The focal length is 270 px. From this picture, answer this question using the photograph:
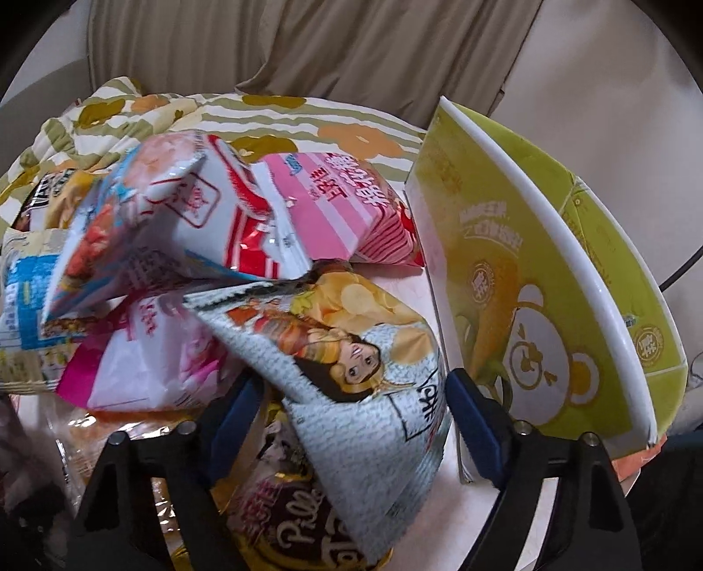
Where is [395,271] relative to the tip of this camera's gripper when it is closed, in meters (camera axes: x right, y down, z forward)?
(0.037, -0.060, 0.098)

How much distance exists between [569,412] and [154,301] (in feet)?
0.555

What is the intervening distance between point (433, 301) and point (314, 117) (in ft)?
3.020

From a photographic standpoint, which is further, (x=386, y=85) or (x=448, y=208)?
(x=386, y=85)

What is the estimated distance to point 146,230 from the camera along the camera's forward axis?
0.227ft

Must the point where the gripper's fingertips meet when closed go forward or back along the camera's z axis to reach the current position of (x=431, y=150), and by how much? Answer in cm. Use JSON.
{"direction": "forward", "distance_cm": 9.6}

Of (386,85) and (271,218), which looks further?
(386,85)

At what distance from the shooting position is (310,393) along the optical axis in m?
0.078

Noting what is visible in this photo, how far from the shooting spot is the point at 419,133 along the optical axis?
997 millimetres

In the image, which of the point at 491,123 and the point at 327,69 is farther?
the point at 327,69

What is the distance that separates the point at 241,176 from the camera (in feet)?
0.301

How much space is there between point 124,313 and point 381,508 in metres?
0.122

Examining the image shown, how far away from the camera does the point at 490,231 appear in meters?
0.139

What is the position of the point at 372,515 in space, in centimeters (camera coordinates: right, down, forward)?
(0.7, 7.6, 7.2)

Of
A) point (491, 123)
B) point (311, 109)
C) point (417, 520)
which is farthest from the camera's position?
point (311, 109)

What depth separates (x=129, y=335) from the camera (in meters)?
0.078

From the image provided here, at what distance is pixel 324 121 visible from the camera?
820 mm

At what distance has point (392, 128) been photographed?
92.9 cm

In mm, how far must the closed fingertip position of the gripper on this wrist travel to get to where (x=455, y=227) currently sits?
128

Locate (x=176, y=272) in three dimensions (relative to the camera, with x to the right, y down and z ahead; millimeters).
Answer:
(-65, -10, 86)

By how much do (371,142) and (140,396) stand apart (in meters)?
0.932

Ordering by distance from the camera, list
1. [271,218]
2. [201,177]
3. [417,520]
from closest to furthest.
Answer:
[201,177]
[271,218]
[417,520]

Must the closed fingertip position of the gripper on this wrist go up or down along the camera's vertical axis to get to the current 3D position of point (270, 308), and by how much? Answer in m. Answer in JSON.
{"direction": "up", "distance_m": 0.034}

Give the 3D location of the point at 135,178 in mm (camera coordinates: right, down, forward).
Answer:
(-75, -42, 64)

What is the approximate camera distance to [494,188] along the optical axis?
132mm

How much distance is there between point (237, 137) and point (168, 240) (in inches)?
30.29
